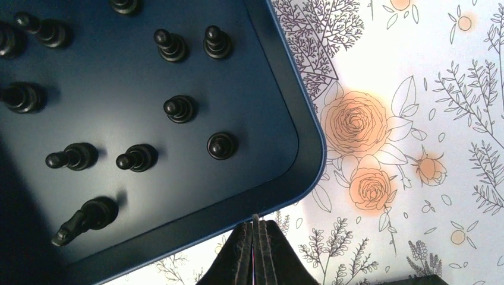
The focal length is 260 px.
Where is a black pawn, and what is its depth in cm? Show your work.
Pixel: (217, 46)
Edges: (217, 27), (217, 59)
Apparent span = 59 - 27 = 32 px
Actual span ≈ 1.7 cm
Depth = focal length · actual span / apparent span = 260 · 1.7 / 32 = 13.8 cm
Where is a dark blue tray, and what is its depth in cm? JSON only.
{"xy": [109, 81], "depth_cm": 14.4}
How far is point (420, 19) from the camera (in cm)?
15.0
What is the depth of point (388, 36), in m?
0.150
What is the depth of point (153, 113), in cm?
14.6
